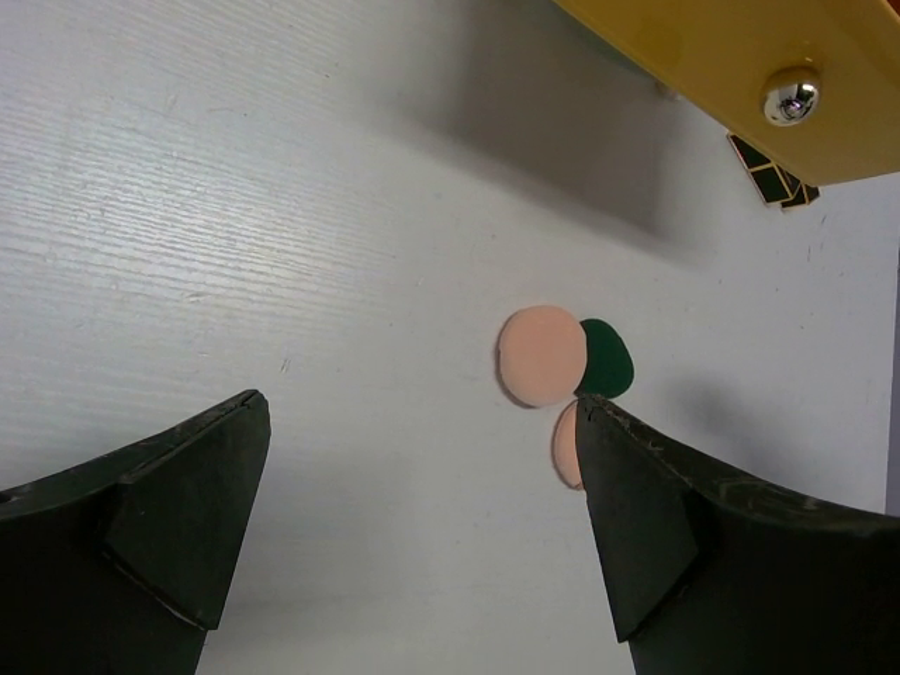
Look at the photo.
The range from the camera to the dark green disc at (608, 378) is 350 mm.
The left-right offset of the dark green disc at (608, 378) with respect to the end effector is 111 mm right.
Along the tool axis, the plain pink disc at (542, 343) sits beyond the tool tip by 122 mm.
Relative to the gripper, the plain pink disc at (542, 343) is on the right.
